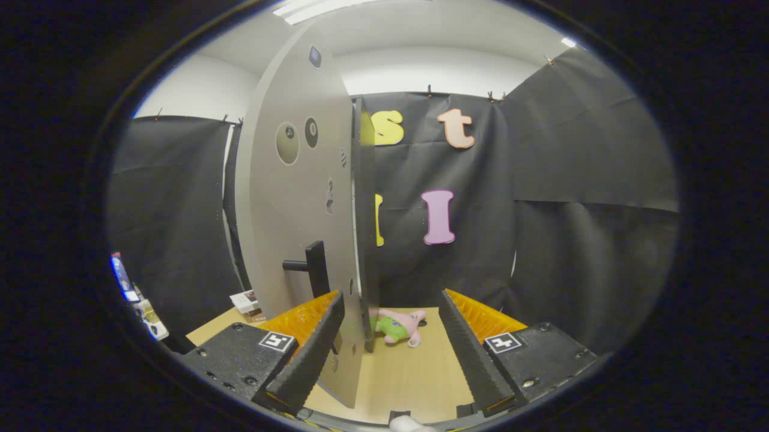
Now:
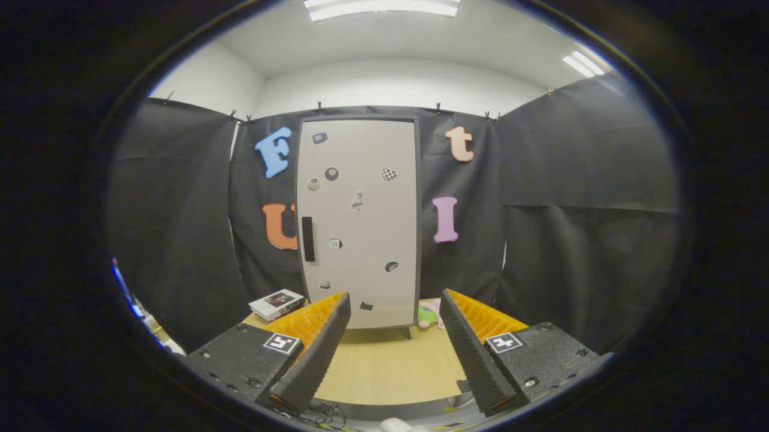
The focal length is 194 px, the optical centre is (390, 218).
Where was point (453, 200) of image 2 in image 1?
[448, 194]
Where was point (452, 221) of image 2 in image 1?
[447, 219]
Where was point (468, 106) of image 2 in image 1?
[468, 87]
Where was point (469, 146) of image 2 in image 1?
[468, 130]
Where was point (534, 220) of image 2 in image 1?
[548, 220]
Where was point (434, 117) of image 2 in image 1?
[425, 101]
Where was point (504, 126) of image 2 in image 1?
[511, 107]
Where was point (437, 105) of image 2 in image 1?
[428, 88]
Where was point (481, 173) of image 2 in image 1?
[485, 163]
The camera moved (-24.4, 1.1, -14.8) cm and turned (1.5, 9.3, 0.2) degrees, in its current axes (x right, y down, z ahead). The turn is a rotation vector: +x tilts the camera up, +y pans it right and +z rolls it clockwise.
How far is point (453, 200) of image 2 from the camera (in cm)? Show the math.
In image 1: (448, 194)
Lens distortion: small
With the camera's turn undone = (448, 194) rotated by (-1.5, -9.3, -0.2) degrees = (415, 200)
Parallax in x = 415 - 453 = -38 px
Pixels from centre = 415 - 390 = 25 px
Depth = (focal length * move right - pixels from centre * move ahead) / parallax = (194 * (-24.4) - 25 * (-14.8)) / (-38) = (-4733.6 - (-370)) / (-38) = -4363.6 / (-38) = 114.8 cm
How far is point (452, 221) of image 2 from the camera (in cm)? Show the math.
In image 1: (447, 219)
Lens distortion: small
With the camera's turn undone = (447, 219) rotated by (-1.5, -9.3, -0.2) degrees = (414, 224)
Parallax in x = 414 - 452 = -38 px
Pixels from centre = 414 - 390 = 24 px
Depth = (focal length * move right - pixels from centre * move ahead) / parallax = (194 * (-24.4) - 24 * (-14.8)) / (-38) = (-4733.6 - (-355.2)) / (-38) = -4378.4 / (-38) = 115.2 cm
